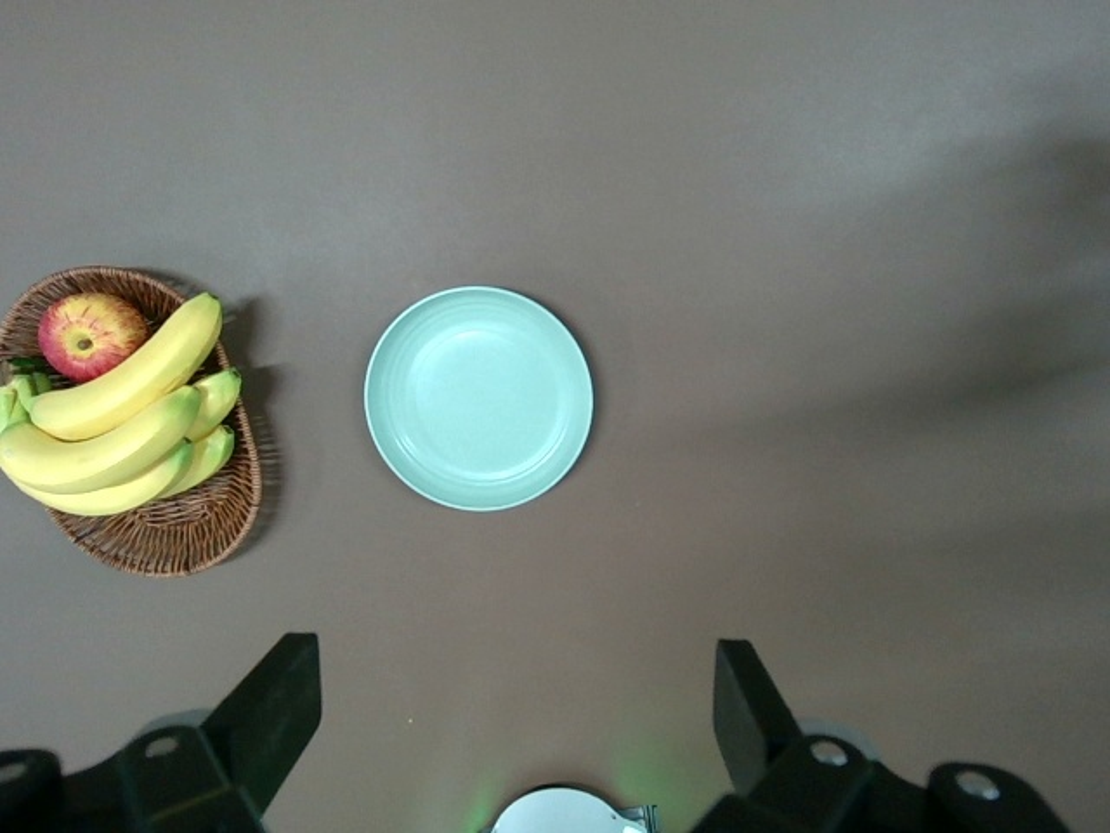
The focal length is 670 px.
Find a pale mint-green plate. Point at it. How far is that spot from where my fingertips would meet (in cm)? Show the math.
Where the fingertips would meet: pixel (518, 678), depth ≈ 16.4 cm
Pale mint-green plate: pixel (479, 391), depth ≈ 60.0 cm
Forward = object depth - fingertip depth = 60.0 - 16.4 = 43.6 cm
Right of the fingertips ≈ -6.2 cm
Down from the fingertips ≈ -9.1 cm
Distance = sqrt(forward^2 + right^2 + down^2) = sqrt(43.6^2 + (-6.2)^2 + (-9.1)^2) = 45.0 cm
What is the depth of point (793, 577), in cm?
64.6
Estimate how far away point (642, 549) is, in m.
0.64
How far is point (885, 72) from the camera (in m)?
0.55
